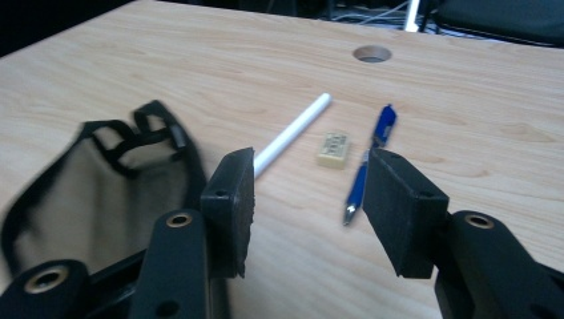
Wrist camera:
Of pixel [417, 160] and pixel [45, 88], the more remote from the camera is pixel [45, 88].
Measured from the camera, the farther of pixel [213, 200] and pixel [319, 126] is pixel [319, 126].
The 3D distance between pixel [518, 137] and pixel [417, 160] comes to 9.7 centimetres.
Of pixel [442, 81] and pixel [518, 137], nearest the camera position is pixel [518, 137].
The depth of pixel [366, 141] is 26.7 centimetres.
